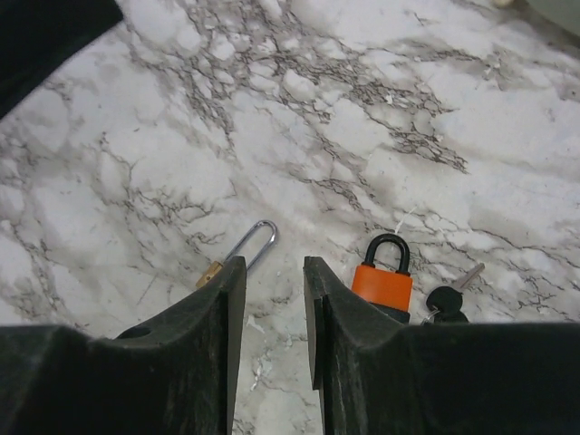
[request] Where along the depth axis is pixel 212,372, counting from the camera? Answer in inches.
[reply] 3.1 inches.
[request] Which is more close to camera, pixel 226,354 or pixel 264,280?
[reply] Pixel 226,354.
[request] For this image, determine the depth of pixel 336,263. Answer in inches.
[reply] 11.2 inches.
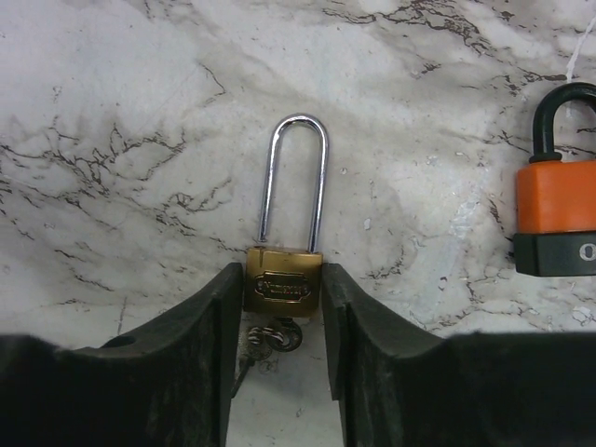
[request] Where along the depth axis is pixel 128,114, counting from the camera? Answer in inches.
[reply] 5.8 inches.
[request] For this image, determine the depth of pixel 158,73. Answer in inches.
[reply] 5.8 inches.
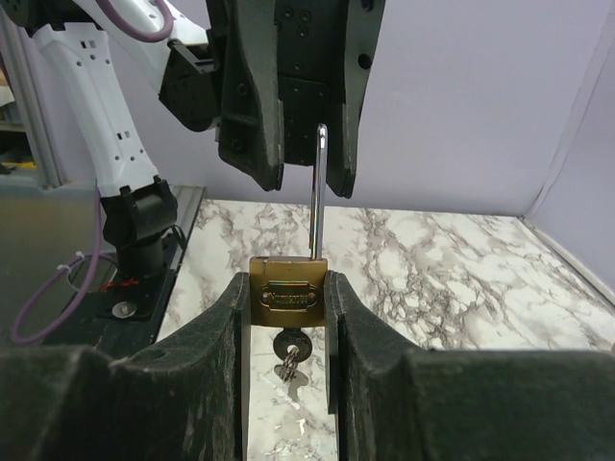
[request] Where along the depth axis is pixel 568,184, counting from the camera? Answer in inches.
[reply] 30.6 inches.
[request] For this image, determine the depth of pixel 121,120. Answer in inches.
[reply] 17.8 inches.
